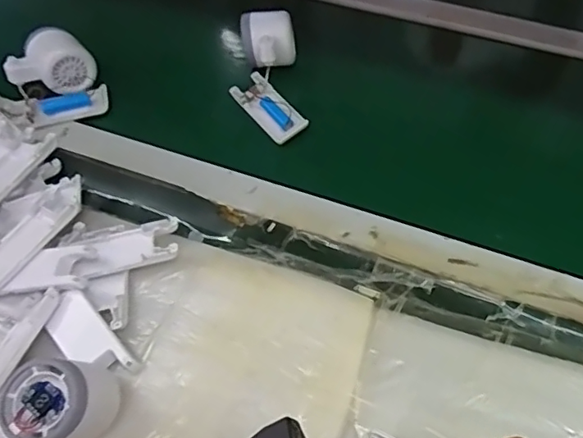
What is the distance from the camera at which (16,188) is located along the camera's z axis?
562 millimetres

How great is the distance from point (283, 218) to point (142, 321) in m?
0.15

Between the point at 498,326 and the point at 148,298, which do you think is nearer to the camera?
the point at 498,326

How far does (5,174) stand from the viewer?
57.1cm

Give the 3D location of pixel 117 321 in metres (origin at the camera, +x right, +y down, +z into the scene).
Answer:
(-0.138, 0.087, 0.465)

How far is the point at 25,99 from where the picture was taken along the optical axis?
0.64m

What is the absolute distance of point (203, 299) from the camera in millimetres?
469

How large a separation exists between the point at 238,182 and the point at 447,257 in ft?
0.72

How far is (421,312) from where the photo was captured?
437 mm

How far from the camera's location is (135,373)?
44.2cm

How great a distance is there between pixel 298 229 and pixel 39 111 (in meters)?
0.33

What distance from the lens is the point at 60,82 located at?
2.129 ft

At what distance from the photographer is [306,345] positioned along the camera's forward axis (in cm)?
42.6

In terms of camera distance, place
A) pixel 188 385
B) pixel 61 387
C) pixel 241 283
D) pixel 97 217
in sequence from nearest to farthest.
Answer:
pixel 61 387, pixel 188 385, pixel 241 283, pixel 97 217

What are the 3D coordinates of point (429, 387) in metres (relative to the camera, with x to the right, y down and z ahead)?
(0.108, 0.132, 0.394)

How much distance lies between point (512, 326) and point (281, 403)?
0.653 ft

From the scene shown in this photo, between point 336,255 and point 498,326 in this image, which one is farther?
point 336,255

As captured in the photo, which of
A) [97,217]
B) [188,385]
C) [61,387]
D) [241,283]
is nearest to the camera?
[61,387]

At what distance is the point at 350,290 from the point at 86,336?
0.21m

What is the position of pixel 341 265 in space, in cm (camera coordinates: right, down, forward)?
(4.8, 4.3, 48.0)

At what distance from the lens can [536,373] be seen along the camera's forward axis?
38.4cm

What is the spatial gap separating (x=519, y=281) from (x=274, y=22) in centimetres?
39.2

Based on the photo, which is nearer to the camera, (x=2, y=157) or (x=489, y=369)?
(x=489, y=369)
